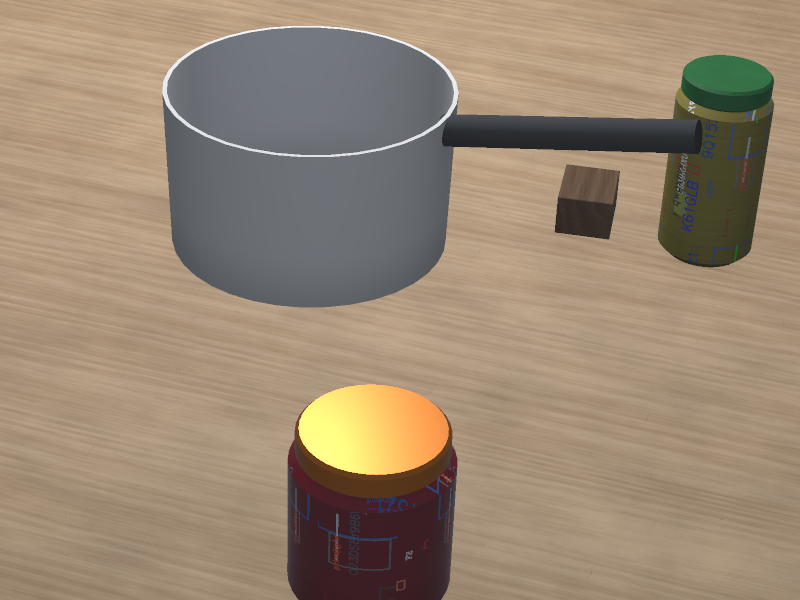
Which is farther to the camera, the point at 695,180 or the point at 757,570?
the point at 695,180

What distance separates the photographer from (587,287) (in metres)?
1.26

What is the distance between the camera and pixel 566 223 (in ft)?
4.30

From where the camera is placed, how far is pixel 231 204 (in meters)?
1.19

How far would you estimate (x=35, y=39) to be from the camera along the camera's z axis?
155.9 centimetres

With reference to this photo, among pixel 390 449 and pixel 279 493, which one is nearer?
pixel 390 449

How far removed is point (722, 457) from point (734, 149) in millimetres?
235

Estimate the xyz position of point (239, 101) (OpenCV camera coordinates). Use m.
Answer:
(-0.117, -0.144, 1.335)

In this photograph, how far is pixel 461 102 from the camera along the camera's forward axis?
1488 millimetres

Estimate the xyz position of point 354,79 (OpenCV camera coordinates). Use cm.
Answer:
(-3.3, -16.1, 134.0)

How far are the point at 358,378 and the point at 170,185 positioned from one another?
206 mm

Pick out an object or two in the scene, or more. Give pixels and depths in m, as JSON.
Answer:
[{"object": "block", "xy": [587, 201], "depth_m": 1.299}]

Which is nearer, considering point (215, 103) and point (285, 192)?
point (285, 192)

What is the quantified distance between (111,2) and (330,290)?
0.53 meters

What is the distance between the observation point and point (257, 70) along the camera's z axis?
1331mm

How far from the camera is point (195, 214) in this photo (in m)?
1.22

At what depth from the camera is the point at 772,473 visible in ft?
3.58

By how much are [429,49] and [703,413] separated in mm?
543
